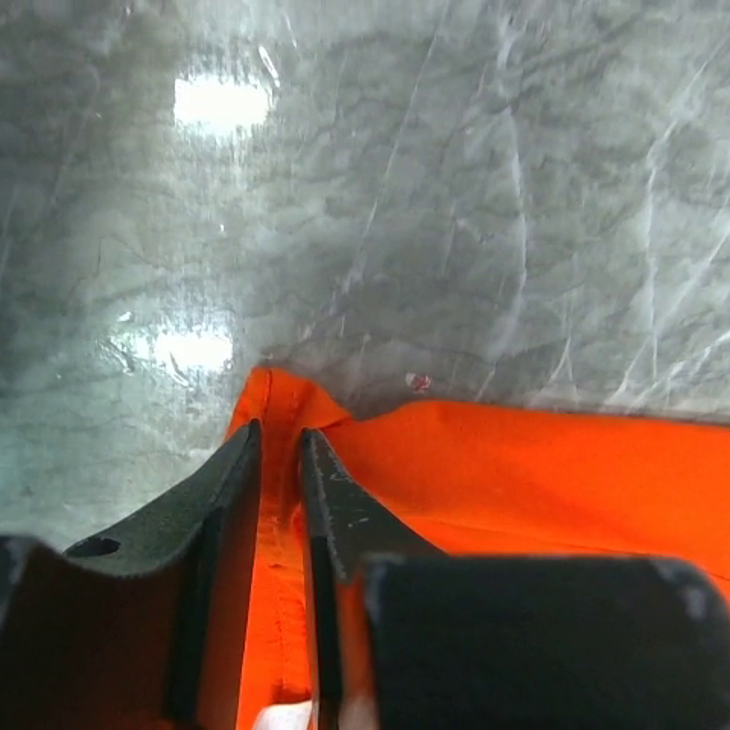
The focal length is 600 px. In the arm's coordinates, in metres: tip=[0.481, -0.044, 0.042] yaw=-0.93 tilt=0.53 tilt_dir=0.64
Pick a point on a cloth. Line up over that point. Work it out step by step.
Cloth: pixel (490, 479)
Where the gripper would land: (283, 404)
Gap right in the picture ≈ 0.061 m
Gap up in the picture ≈ -0.022 m
Picture right, in the arm's axes = (cos(yaw), sin(yaw)) = (cos(-0.93), sin(-0.93)) = (0.598, -0.802)
Picture up, in the arm's axes = (-sin(yaw), cos(yaw)) = (0.802, 0.598)
Move = gap right × picture right + gap up × picture up = 0.061 × (0.598, -0.802) + (-0.022) × (0.802, 0.598) = (0.019, -0.062) m
Target = tip + move = (0.481, -0.044) + (0.019, -0.062) = (0.500, -0.106) m
Distance to move = √(0.019² + (-0.062)²) = 0.065 m
Already lined up (within 0.02 m)? 0.065 ≥ 0.02, so no
